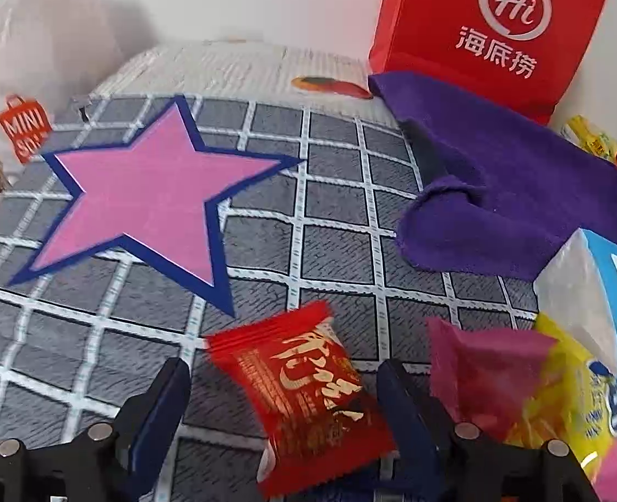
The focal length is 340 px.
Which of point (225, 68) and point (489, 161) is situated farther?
point (225, 68)

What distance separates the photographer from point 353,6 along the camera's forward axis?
13.52 inches

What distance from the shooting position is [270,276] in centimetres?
16.0

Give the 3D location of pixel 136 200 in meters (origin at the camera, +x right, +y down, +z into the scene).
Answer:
(-0.099, -0.031, 0.177)

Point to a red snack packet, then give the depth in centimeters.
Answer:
[311,389], 10.8 centimeters

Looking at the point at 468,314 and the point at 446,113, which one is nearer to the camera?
the point at 468,314

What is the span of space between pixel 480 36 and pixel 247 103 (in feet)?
0.81

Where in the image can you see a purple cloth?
(509, 181)

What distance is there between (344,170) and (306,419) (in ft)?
0.53

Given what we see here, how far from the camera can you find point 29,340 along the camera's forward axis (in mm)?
111

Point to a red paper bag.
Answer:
[495, 3]

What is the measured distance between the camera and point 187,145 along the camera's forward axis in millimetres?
213

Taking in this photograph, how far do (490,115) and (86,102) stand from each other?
1.274ft

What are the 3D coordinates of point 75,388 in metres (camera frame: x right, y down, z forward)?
(-0.095, 0.055, 0.106)

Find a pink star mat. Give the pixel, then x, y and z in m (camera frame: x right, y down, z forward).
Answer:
(147,203), at (-0.091, -0.028, 0.177)

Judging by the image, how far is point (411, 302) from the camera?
0.538 ft

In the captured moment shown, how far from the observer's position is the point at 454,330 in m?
0.13

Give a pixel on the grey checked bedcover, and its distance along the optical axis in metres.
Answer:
[15,362], 0.103 metres

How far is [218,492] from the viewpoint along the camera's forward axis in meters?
0.10

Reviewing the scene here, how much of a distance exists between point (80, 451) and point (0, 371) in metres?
0.09

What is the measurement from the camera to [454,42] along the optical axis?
0.28 meters

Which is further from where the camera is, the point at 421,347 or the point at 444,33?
the point at 444,33
